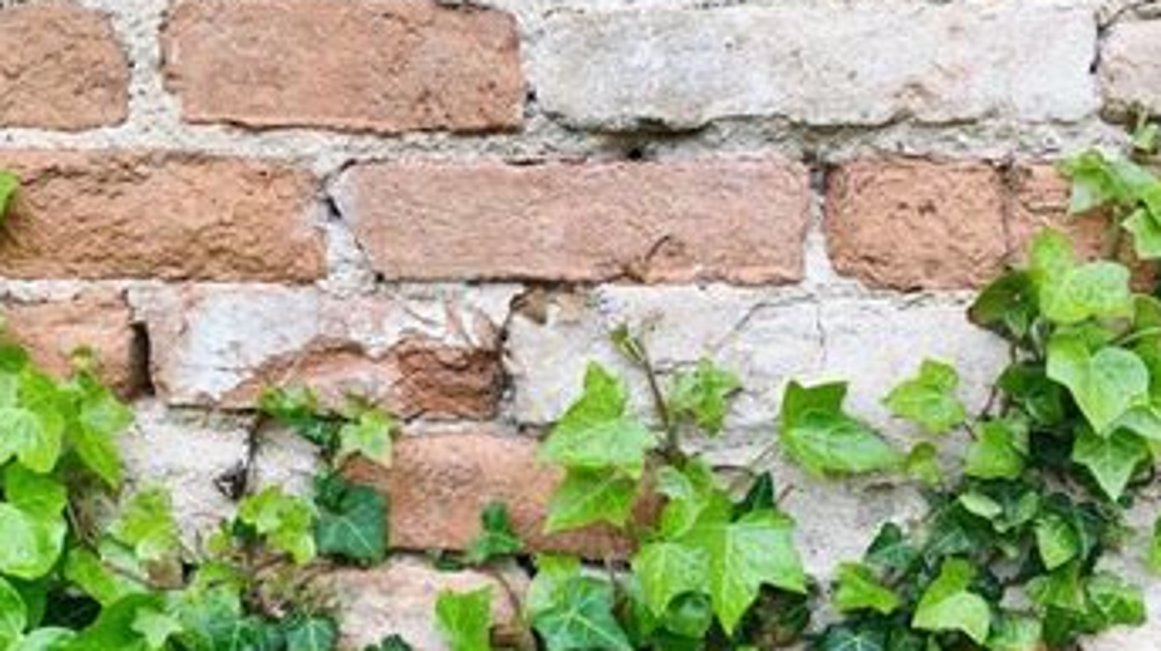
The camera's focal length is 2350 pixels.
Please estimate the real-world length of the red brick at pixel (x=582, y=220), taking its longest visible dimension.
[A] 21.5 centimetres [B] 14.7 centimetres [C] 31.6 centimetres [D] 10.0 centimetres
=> [A]
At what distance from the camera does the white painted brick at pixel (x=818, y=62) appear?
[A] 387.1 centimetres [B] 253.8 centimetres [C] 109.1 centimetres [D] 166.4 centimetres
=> [C]
